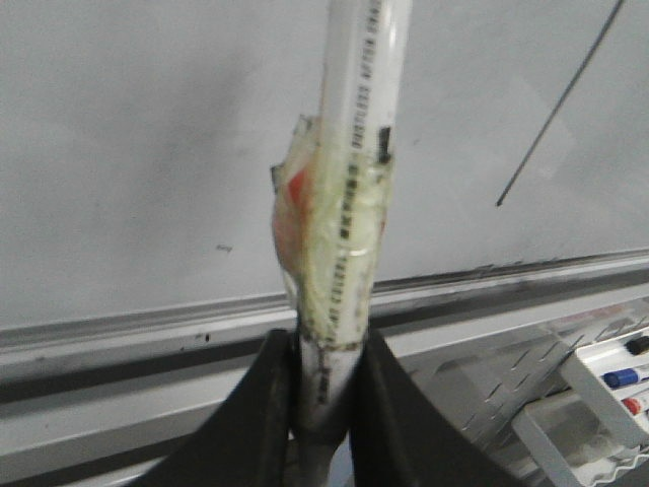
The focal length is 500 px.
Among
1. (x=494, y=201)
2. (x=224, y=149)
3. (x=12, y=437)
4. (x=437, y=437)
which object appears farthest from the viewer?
(x=494, y=201)

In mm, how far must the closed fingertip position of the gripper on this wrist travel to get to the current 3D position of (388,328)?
121

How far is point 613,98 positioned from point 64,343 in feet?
0.712

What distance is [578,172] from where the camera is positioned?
225mm

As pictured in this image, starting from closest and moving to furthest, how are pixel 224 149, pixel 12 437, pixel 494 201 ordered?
pixel 224 149 < pixel 12 437 < pixel 494 201

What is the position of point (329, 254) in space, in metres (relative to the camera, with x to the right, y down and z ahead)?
(0.001, 0.006, 0.093)

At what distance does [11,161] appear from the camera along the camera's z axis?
0.368 ft

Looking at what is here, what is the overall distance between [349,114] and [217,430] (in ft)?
0.176

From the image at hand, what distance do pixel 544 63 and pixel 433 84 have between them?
4.6cm

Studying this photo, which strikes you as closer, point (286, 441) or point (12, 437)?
point (286, 441)

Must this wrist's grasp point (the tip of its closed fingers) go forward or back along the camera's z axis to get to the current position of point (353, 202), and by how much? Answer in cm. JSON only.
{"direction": "back", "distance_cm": 2.7}

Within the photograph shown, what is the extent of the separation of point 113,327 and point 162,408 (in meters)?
0.055

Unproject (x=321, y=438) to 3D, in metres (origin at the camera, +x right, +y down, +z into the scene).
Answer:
(-0.001, 0.044, 0.103)

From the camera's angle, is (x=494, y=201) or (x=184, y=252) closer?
(x=184, y=252)

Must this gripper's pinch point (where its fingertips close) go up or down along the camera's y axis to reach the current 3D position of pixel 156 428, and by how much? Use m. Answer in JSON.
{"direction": "down", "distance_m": 0.046}

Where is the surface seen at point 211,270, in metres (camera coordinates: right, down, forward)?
(-0.036, 0.015, 0.159)

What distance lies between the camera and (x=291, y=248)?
0.101 metres

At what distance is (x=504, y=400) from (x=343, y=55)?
42.7 centimetres

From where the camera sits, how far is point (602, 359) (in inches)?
18.71

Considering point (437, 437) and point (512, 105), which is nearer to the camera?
point (437, 437)

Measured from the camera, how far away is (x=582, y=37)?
0.172m

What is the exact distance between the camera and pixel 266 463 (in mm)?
65

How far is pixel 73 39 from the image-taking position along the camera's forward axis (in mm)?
103

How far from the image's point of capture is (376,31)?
78mm

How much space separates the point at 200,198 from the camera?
140mm

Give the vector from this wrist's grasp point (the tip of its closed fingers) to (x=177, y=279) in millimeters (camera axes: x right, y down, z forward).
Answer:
(-45, -16, 39)

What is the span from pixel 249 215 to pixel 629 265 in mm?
286
